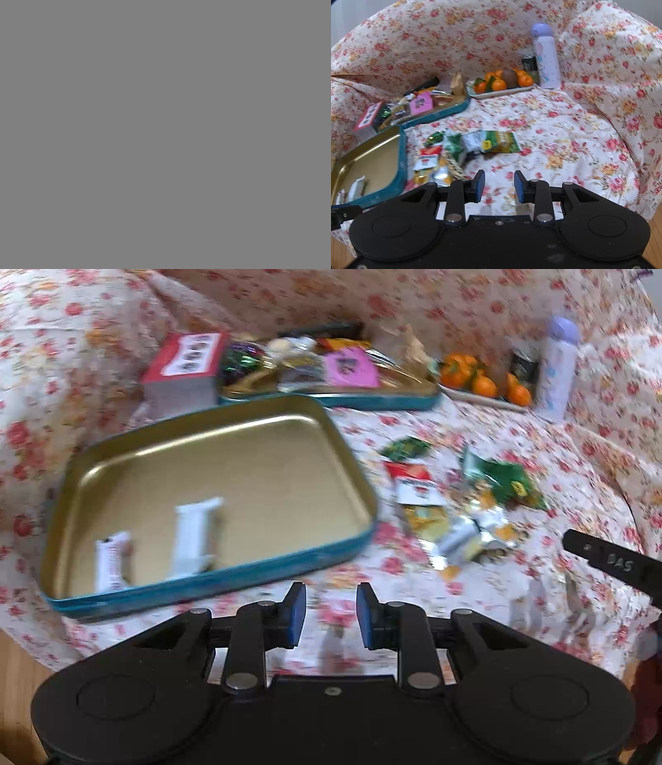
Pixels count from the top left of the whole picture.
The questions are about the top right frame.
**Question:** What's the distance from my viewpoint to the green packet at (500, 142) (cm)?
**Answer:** 25.1 cm

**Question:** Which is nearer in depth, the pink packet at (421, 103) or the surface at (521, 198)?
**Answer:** the surface at (521, 198)

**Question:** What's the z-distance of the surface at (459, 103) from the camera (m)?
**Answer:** 0.380 m

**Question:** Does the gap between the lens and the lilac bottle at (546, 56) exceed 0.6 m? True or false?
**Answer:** false

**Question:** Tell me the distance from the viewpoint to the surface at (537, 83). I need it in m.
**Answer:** 0.442 m

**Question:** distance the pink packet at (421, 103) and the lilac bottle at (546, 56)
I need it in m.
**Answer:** 0.368 m

